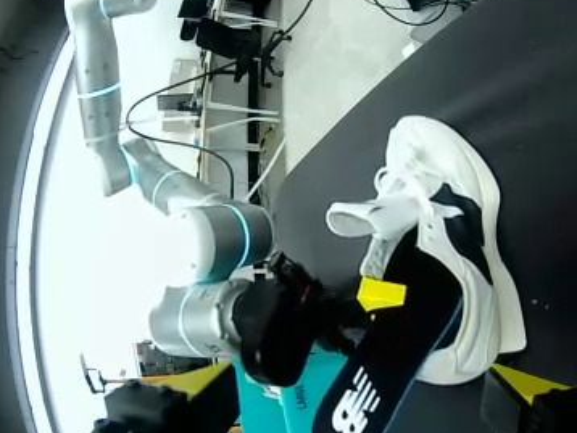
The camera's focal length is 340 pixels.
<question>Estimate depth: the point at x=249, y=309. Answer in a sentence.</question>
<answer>The camera is separated from the point at x=249, y=309 by 13.4 inches.</answer>
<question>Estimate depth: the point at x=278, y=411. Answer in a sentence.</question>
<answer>The camera is separated from the point at x=278, y=411 by 30.6 inches.</answer>
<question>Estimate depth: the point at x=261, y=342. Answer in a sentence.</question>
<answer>The camera is separated from the point at x=261, y=342 by 11.6 inches.</answer>
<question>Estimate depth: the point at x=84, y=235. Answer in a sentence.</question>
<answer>The camera is separated from the point at x=84, y=235 by 114.2 inches.</answer>
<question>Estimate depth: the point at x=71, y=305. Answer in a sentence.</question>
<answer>The camera is separated from the point at x=71, y=305 by 105.6 inches.</answer>
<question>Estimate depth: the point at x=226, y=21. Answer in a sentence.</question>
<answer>The camera is separated from the point at x=226, y=21 by 144.1 inches.</answer>
